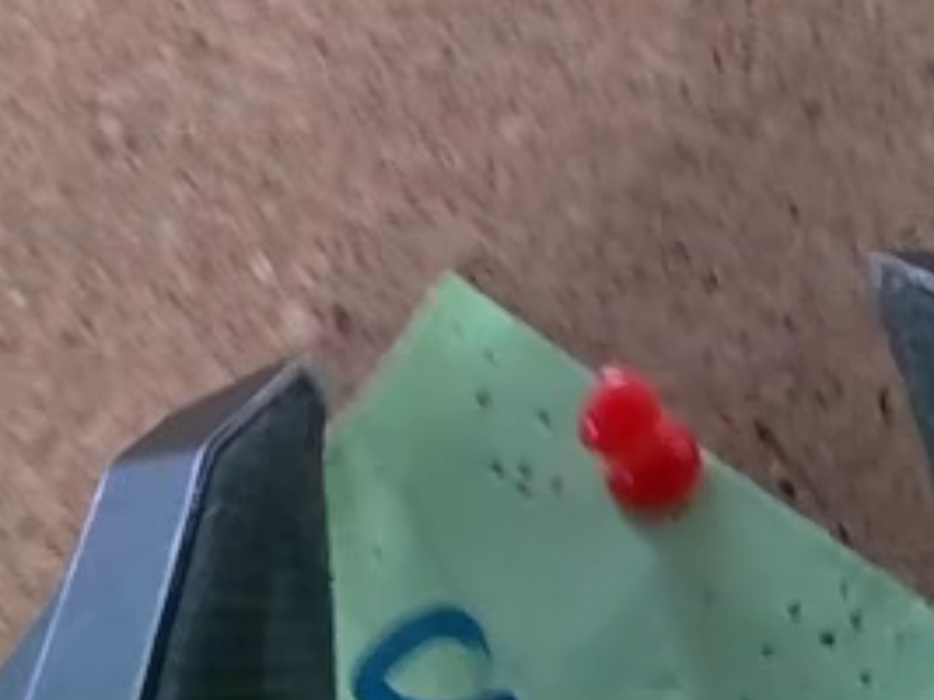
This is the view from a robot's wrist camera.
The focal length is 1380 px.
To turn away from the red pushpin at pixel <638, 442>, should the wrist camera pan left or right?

left

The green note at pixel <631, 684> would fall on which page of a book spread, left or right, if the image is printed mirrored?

left

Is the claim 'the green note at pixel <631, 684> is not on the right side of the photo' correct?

no

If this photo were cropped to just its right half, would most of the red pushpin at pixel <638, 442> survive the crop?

yes

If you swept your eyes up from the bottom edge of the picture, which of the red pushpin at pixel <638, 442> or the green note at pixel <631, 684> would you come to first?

the green note

